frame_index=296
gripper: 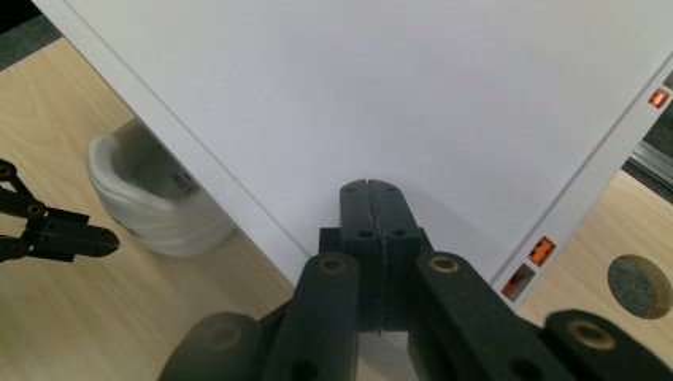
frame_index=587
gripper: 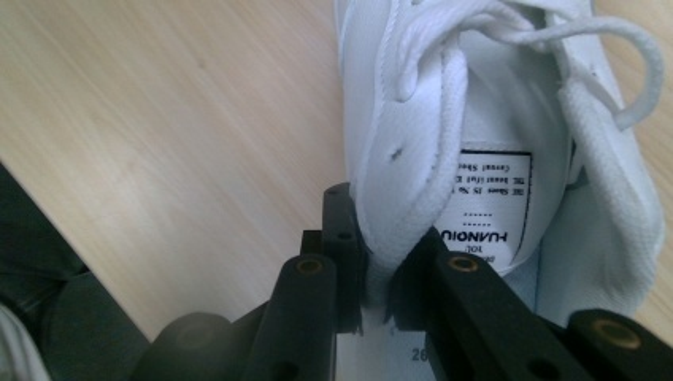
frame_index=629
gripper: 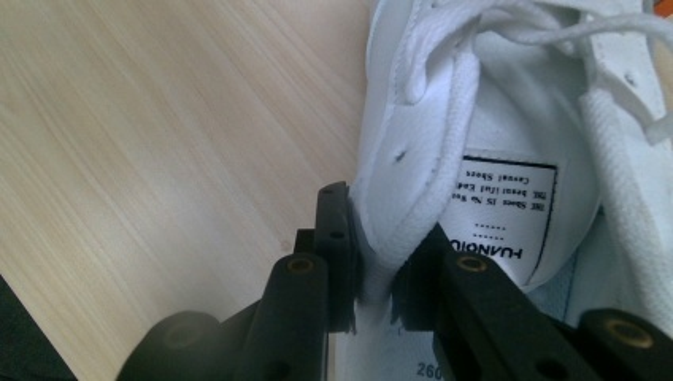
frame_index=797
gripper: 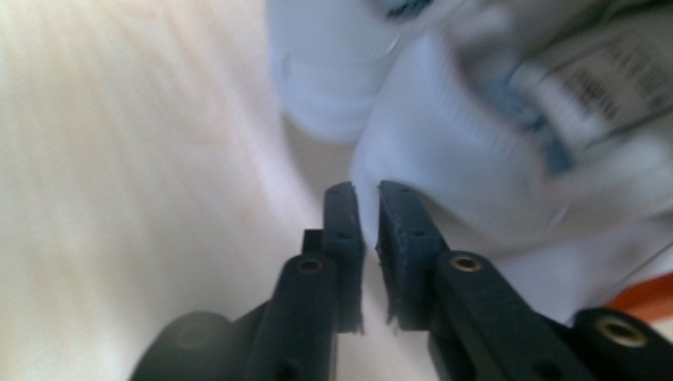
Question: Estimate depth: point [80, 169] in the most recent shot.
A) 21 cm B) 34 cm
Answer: A

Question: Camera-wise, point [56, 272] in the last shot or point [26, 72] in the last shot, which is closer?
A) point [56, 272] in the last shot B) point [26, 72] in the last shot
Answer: A

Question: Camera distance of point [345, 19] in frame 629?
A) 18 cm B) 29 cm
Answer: A

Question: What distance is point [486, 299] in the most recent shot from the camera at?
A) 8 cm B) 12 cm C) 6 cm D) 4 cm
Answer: C

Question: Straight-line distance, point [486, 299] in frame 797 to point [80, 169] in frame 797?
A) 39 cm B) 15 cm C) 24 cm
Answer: C

